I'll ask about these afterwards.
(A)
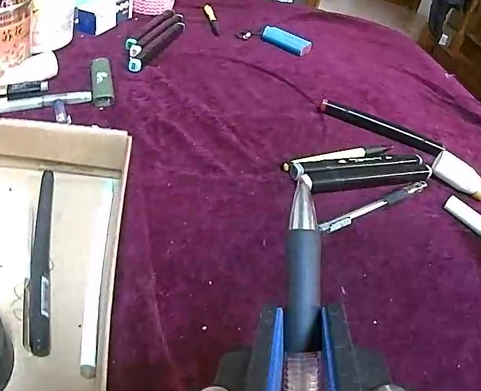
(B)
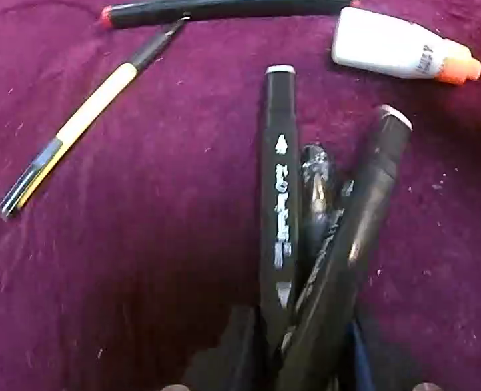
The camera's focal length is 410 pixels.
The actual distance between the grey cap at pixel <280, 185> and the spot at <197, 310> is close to 2.0 inches.
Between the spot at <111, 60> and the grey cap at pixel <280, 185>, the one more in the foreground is the grey cap at pixel <280, 185>.
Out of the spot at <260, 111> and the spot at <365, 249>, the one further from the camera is the spot at <260, 111>.
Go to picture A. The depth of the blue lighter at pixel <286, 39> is 21.7 inches.
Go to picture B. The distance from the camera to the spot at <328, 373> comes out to 4.0 inches.
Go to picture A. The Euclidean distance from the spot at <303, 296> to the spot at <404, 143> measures 14.0 inches.
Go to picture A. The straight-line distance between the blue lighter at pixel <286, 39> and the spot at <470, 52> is 124.6 inches.
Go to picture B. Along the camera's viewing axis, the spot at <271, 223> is 5.2 inches out.
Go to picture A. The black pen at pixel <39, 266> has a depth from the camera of 8.3 inches.
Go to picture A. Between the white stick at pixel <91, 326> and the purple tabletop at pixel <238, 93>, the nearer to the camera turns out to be the white stick.
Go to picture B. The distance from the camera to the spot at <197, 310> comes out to 5.3 inches.
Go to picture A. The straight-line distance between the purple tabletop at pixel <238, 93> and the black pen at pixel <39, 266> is 11.2 inches.
